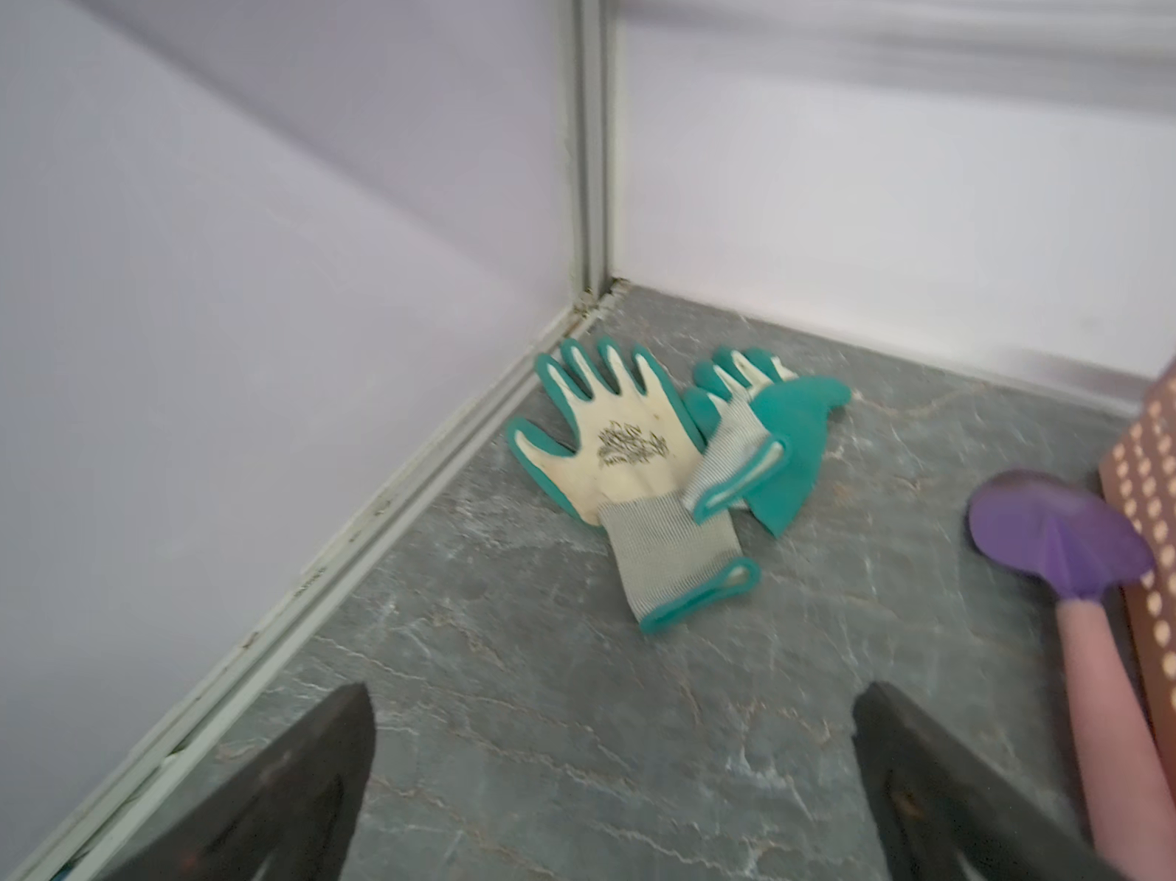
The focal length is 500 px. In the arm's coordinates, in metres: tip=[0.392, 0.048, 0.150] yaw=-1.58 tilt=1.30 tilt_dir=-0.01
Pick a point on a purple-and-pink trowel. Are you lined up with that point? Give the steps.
Purple-and-pink trowel: at (1084, 601)
Where the gripper would land if lowered vertically: (597, 864)
Error right in the image ≈ 0.224 m
Error up in the image ≈ 0.085 m
Image right, in the arm's axes = (cos(yaw), sin(yaw)) = (cos(-1.58), sin(-1.58)) = (-0.009, -1.000)
Image up, in the arm's axes = (-sin(yaw), cos(yaw)) = (1.000, -0.009)
Move = error right × image right + error up × image up = 0.224 × (-0.009, -1.000) + 0.085 × (1.000, -0.009) = (0.083, -0.225) m
Target = tip + move = (0.392, 0.048) + (0.083, -0.225) = (0.475, -0.177) m
Distance to move = √(0.083² + (-0.225)²) = 0.240 m
Lined up (within 0.02 m)? 0.240 ≥ 0.02, so no
